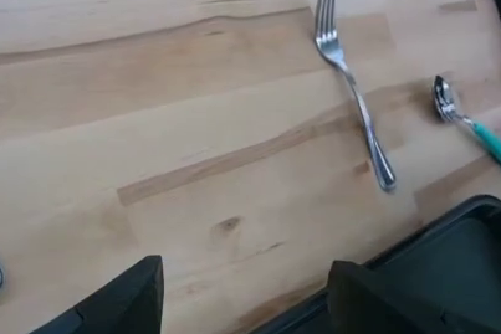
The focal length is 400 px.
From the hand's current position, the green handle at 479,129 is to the right.
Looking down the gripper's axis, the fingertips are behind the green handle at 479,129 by 34 centimeters.
